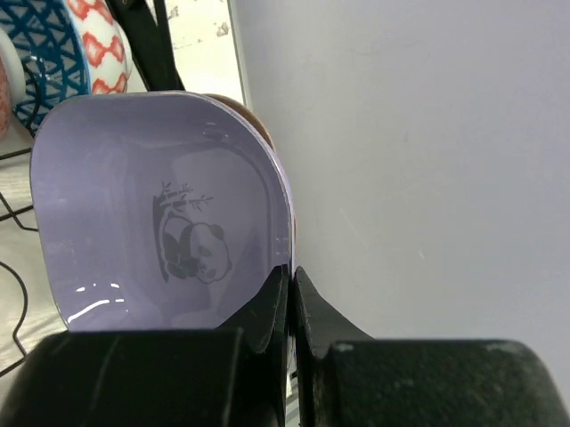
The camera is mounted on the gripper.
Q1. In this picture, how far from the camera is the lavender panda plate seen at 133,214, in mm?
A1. Roughly 184 mm from the viewpoint.

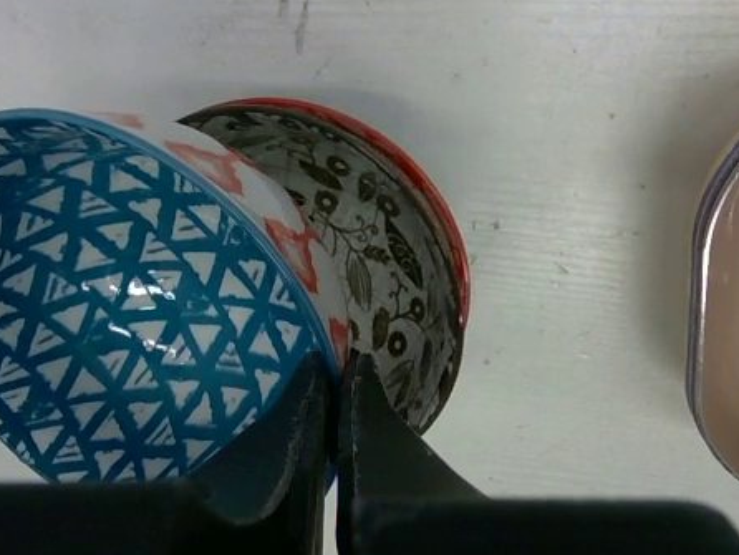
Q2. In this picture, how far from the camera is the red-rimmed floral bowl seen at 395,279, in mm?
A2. Roughly 183 mm from the viewpoint.

